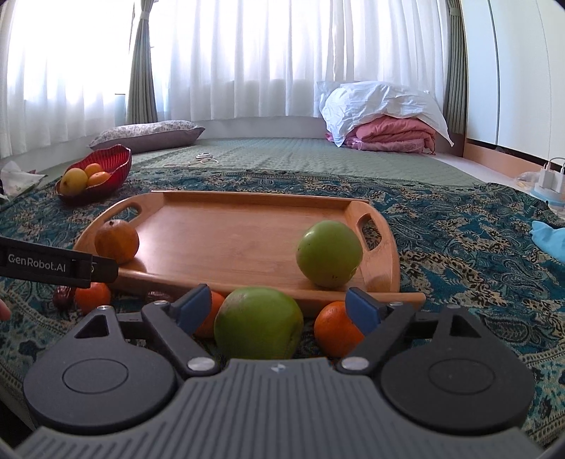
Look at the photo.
deeper of the green apple near 329,254 and point 154,246: point 154,246
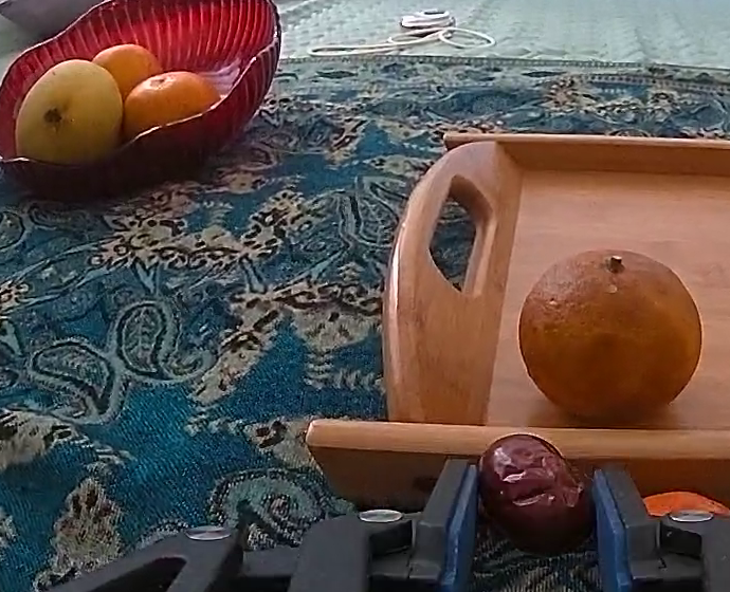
deeper of the red ribbed bowl near 197,33 and the teal paisley cloth near 16,364: the red ribbed bowl
